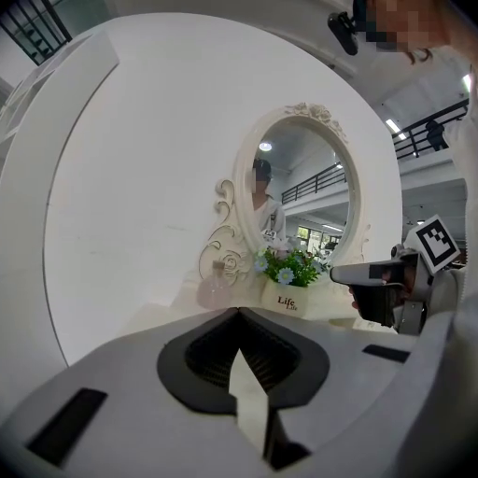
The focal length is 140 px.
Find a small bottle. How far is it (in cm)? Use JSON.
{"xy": [215, 289], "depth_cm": 37.5}
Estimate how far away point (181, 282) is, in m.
0.375
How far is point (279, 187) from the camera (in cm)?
44.4
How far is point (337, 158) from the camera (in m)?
0.481
